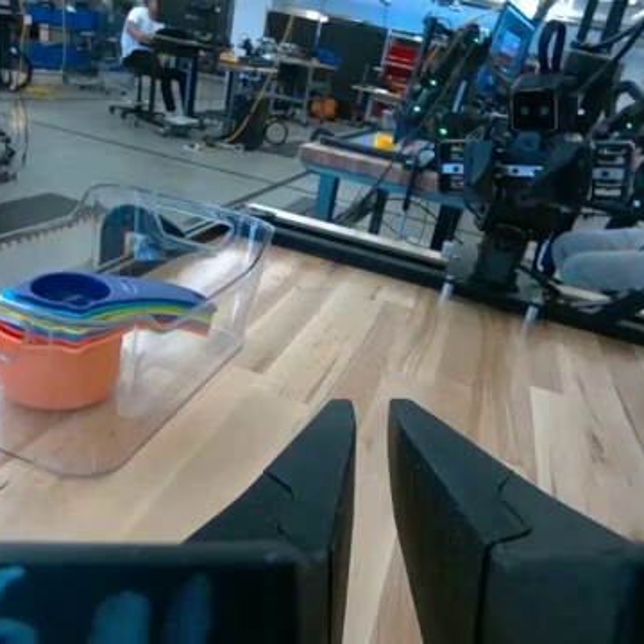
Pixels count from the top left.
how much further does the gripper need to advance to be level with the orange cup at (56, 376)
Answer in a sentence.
Counting only the direction the gripper points, the orange cup at (56, 376) is ahead of the jaw tips by 23cm.
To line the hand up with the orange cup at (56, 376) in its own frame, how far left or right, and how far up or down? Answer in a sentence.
To center the orange cup at (56, 376) on the tool axis, the gripper moves 18cm left and 10cm down.
